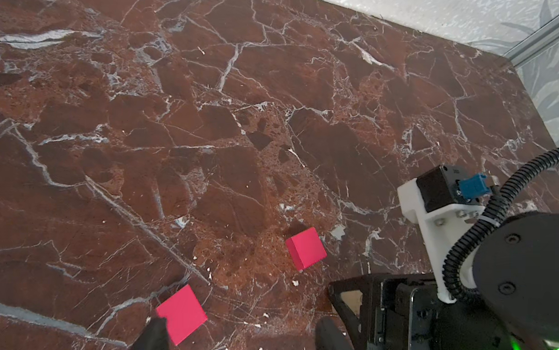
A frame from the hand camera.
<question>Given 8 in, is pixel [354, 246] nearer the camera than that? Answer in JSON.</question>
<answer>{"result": false}</answer>
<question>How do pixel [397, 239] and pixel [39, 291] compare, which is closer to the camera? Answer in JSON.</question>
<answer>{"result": "pixel [39, 291]"}</answer>
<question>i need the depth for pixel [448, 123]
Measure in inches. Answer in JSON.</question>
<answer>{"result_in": 21.2}</answer>
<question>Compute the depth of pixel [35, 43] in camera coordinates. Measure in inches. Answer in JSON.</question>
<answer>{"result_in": 10.9}</answer>
